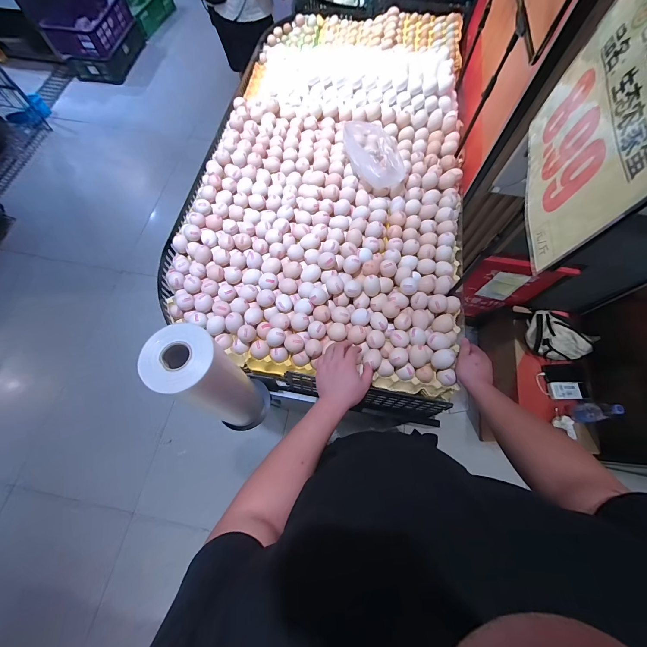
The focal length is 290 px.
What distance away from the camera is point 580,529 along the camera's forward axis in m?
0.863

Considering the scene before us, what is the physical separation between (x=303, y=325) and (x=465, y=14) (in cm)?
153.7

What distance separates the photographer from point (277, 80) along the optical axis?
1.023m

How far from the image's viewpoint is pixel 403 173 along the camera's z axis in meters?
0.811

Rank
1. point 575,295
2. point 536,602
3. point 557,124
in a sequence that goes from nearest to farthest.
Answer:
point 557,124 → point 536,602 → point 575,295

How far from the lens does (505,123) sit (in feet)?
2.269

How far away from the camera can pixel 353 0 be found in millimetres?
1296

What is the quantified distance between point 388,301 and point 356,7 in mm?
1414

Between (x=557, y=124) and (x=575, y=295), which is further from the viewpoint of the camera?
(x=575, y=295)

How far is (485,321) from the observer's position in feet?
5.009

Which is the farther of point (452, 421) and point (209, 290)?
point (452, 421)

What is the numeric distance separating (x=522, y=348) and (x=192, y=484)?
1.939 metres

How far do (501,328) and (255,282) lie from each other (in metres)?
1.267

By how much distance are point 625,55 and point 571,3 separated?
0.304 meters

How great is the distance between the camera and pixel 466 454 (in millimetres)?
1537

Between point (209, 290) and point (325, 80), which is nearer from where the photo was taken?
point (209, 290)

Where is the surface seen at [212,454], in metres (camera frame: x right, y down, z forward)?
(-0.693, 0.822, 1.812)

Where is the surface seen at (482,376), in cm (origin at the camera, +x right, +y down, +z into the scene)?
(33.4, 11.1, 60.6)

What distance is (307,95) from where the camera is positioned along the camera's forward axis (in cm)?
100.4

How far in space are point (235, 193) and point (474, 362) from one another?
0.788 metres

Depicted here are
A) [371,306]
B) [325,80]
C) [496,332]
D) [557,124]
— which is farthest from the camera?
[496,332]

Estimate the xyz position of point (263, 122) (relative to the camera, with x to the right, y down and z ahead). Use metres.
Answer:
(-0.199, -0.664, 0.957)

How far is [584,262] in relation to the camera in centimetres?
107.6
